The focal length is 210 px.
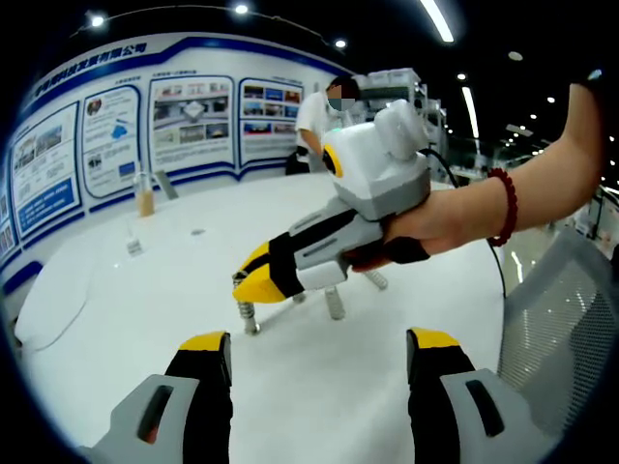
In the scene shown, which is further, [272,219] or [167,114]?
[167,114]

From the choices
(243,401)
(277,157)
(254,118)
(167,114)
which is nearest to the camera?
(243,401)

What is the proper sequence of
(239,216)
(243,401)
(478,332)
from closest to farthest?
1. (243,401)
2. (478,332)
3. (239,216)

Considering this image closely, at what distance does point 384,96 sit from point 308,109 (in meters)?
1.671

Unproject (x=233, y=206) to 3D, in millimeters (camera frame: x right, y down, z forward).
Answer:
(-277, -105, 659)

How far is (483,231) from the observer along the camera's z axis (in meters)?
0.131

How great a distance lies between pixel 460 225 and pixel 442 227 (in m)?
0.018

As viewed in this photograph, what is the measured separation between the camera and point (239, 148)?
2081mm

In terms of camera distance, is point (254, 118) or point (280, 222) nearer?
point (280, 222)

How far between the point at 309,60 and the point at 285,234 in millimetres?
3263

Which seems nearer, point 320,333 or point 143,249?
point 320,333

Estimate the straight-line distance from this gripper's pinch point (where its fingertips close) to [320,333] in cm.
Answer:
9.9

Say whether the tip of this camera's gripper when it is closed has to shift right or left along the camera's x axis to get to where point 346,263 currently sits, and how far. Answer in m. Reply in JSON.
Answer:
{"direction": "right", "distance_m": 0.021}

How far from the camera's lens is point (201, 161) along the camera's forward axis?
183.0 cm

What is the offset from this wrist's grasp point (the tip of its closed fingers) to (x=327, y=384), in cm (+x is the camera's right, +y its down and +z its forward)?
(0.8, 7.1, 3.1)

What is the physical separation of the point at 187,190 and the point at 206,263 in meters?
1.966

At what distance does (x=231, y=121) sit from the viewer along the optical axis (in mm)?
1883

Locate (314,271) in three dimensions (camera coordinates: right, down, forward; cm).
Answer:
(0.0, 2.3, 13.6)

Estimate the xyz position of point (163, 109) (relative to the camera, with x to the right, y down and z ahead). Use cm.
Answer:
(-146.8, -124.0, 129.7)

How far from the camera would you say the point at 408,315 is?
218 millimetres

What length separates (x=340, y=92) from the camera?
116.9 centimetres

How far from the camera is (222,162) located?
2.012 meters

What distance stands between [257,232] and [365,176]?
0.370 metres

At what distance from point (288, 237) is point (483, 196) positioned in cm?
18.0

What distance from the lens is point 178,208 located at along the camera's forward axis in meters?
0.678

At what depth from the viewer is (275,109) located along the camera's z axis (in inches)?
86.18

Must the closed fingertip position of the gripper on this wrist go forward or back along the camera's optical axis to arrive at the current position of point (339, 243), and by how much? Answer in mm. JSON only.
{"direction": "forward", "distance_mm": 24}
